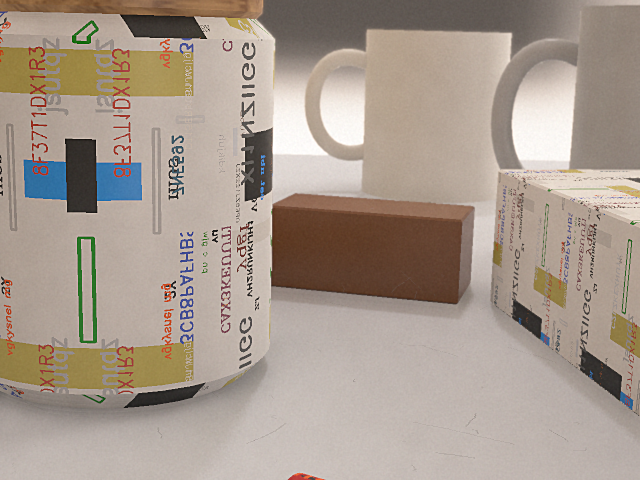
Nearer to camera: the mug at column 420, row 113, or the box at column 372, row 247? the box
How much is the distance from the box at column 372, row 247 to the mug at column 420, row 113? 22.2cm
what is distance of the spot at column 112, row 199 to the camera 24.2cm
What is the distance between the camera and the spot at column 469, row 306? 36.5cm
What's the range from the camera to the spot at column 232, row 397? 26.9cm
Which is at less depth: the spot at column 281, row 332 or the spot at column 2, row 136? the spot at column 2, row 136
